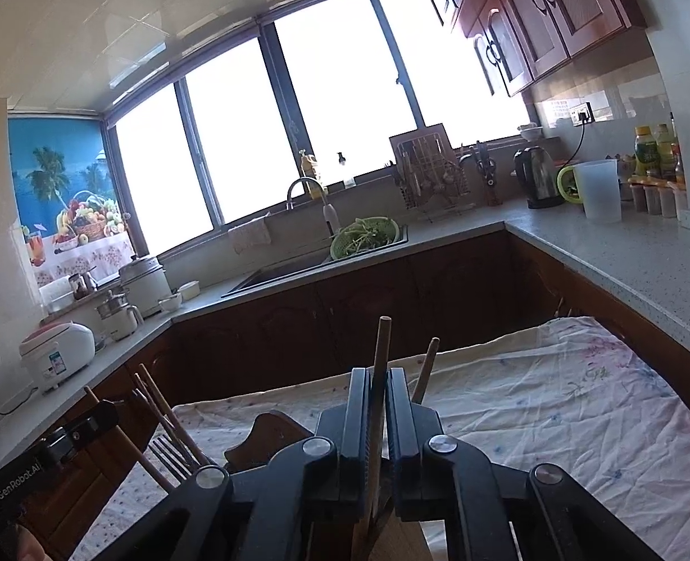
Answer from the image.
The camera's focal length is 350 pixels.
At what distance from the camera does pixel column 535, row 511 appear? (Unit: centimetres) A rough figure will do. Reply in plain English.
From where the picture was taken, pixel column 535, row 511 is about 5cm away.
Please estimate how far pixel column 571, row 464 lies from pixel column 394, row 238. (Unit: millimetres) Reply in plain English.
The distance from pixel column 571, row 464 to pixel column 394, row 238 is 1198mm.
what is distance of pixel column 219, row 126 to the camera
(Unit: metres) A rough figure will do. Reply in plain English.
Seen from the camera, pixel column 219, row 126 lies at a depth of 1.91m.
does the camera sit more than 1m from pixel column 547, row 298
nope
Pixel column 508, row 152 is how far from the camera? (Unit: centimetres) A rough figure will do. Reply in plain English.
Pixel column 508, row 152 has a depth from the camera of 143cm.
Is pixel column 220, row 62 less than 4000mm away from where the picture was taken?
yep
